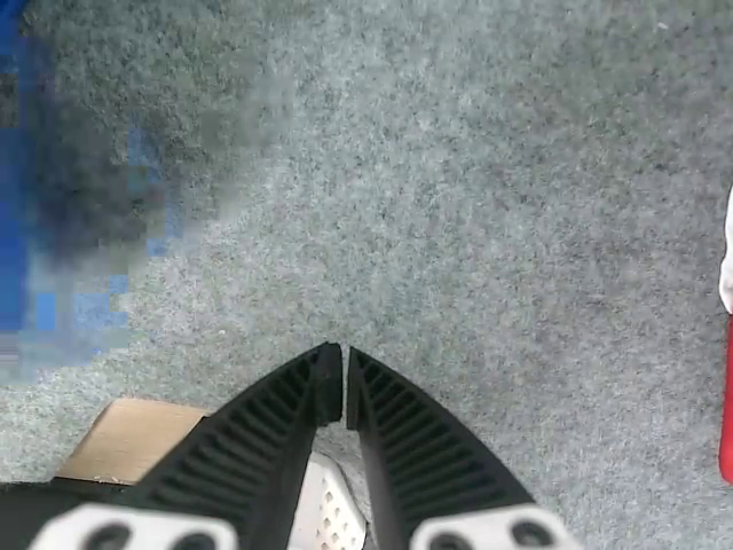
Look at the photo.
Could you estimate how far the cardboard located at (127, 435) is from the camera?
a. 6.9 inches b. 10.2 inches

b

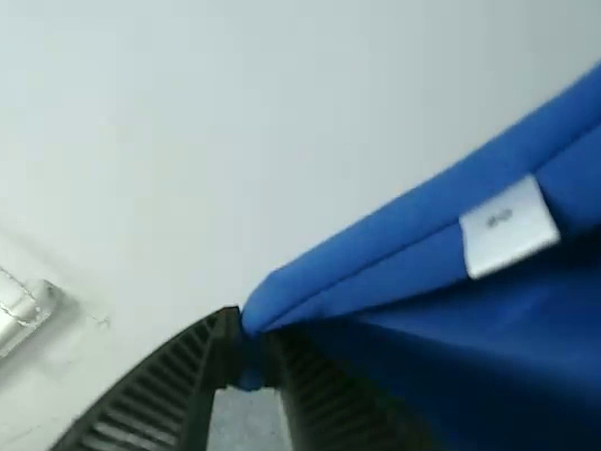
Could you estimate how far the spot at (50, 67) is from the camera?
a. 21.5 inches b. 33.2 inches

a

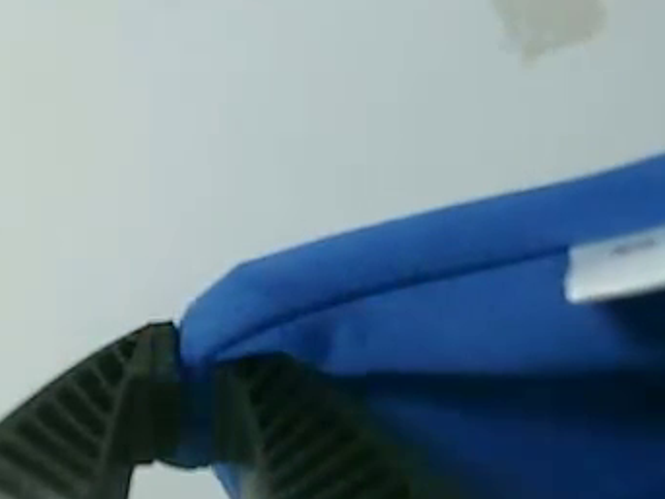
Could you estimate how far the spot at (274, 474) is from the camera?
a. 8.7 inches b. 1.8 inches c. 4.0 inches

c

